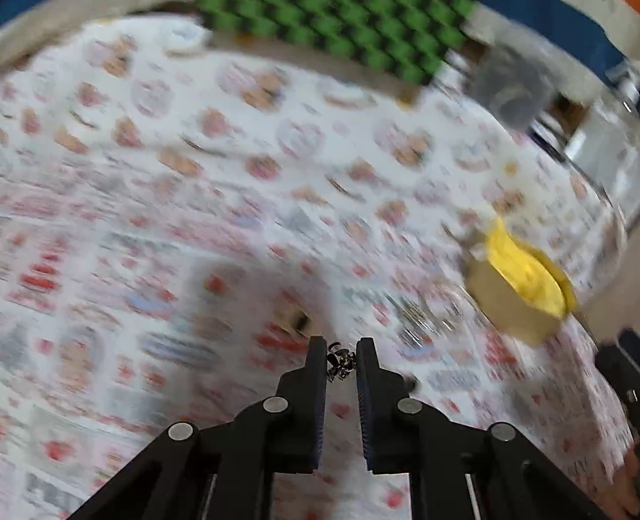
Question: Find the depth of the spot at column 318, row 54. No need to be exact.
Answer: The depth is 191 mm.

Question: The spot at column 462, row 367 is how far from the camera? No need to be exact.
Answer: The depth is 198 mm.

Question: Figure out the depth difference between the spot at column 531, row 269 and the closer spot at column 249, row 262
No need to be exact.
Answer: 81 mm behind.

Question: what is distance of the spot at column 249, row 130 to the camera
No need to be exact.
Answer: Somewhere near 230 mm.

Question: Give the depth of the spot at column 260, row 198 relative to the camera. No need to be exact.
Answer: 266 mm from the camera.

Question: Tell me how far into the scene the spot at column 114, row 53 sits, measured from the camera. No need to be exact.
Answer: The depth is 167 mm.

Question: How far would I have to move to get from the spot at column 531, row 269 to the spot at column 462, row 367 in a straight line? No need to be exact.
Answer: My estimate is 181 mm.

